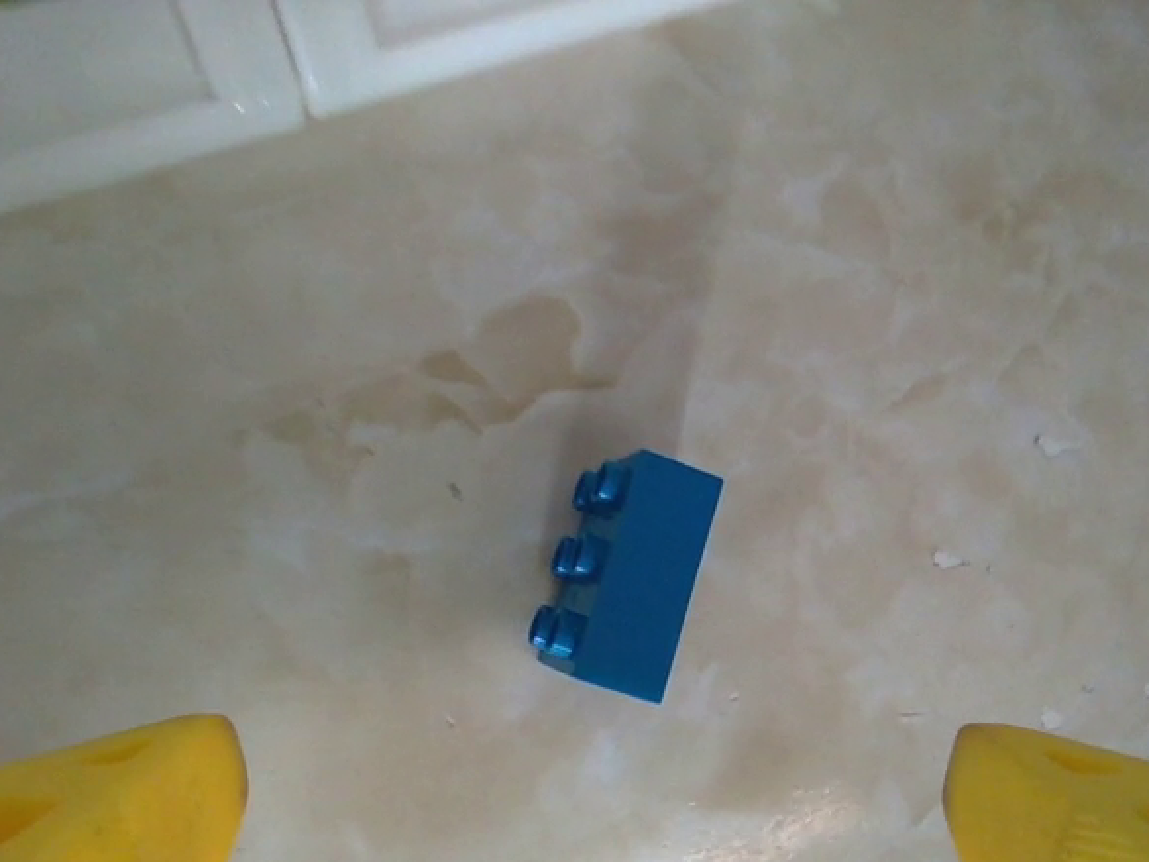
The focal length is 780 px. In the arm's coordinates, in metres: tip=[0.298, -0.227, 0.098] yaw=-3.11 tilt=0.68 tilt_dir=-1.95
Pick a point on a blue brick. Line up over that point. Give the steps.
Blue brick: pixel (629, 574)
Where the gripper would land: (478, 688)
Gap right in the picture: about 0.024 m
Gap up in the picture: about 0.025 m
Picture right, in the arm's axes = (cos(yaw), sin(yaw)) = (cos(-3.11), sin(-3.11)) = (-1.000, -0.032)
Picture up, in the arm's axes = (-sin(yaw), cos(yaw)) = (0.032, -1.000)
Move = gap right * picture right + gap up * picture up = 0.024 * (-1.000, -0.032) + 0.025 * (0.032, -1.000) = (-0.023, -0.026) m
New position = tip + move = (0.298, -0.227) + (-0.023, -0.026) = (0.275, -0.253) m
Length of the move = sqrt((-0.023)^2 + (-0.026)^2) = 0.035 m
Lined up to begin with (within 0.02 m)? 0.035 >= 0.02, so no
